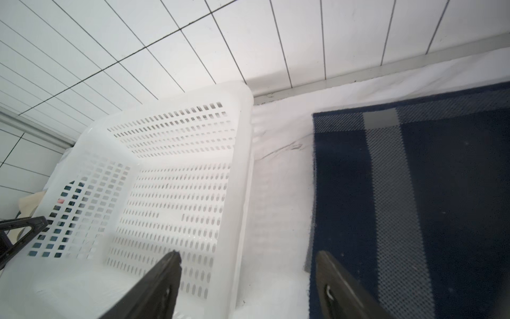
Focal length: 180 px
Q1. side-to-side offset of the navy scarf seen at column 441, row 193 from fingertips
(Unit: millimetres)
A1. 166 mm to the right

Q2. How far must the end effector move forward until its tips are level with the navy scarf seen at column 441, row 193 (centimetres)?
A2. around 6.5 cm

